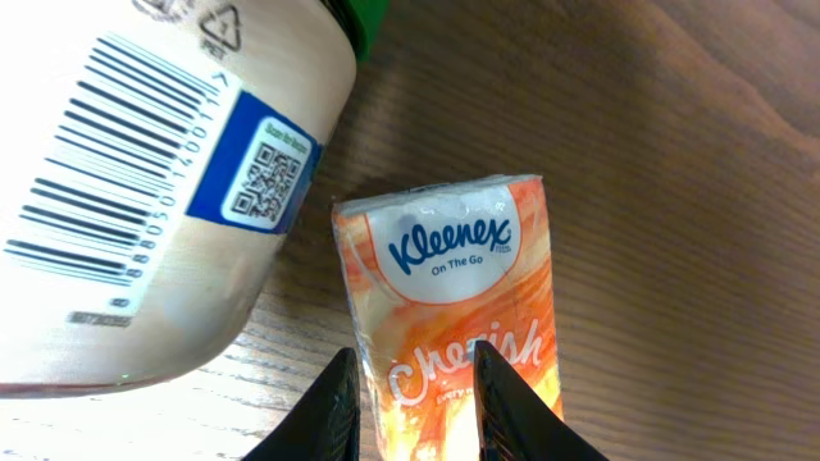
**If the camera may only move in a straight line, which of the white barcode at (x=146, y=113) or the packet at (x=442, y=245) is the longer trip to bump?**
The packet.

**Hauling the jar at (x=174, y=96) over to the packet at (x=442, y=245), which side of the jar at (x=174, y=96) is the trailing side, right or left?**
Left.

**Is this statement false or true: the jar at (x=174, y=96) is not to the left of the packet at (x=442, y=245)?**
False.

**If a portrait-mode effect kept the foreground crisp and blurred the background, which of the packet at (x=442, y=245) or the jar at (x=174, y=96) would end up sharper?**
The jar.

